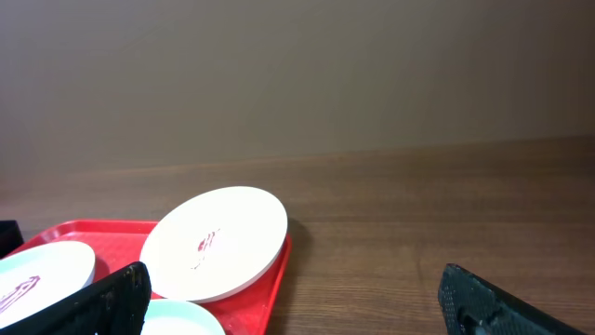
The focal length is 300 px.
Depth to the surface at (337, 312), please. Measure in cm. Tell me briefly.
Looking through the camera, the surface at (337, 312) is about 29 centimetres away.
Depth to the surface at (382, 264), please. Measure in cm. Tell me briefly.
Looking through the camera, the surface at (382, 264) is about 34 centimetres away.
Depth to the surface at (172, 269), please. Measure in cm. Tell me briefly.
Looking through the camera, the surface at (172, 269) is about 36 centimetres away.
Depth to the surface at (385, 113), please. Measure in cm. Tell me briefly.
Looking through the camera, the surface at (385, 113) is about 57 centimetres away.
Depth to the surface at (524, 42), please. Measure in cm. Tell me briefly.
Looking through the camera, the surface at (524, 42) is about 48 centimetres away.
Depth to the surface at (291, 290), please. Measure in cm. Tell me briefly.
Looking through the camera, the surface at (291, 290) is about 33 centimetres away.
